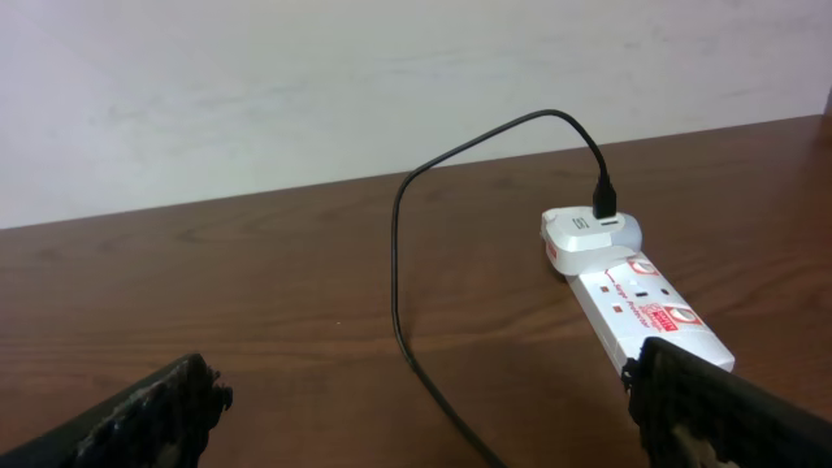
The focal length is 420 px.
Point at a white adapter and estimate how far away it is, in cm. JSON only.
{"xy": [637, 310], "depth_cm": 28.7}
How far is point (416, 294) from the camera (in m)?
0.376
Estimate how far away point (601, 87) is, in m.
0.562
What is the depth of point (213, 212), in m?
0.594
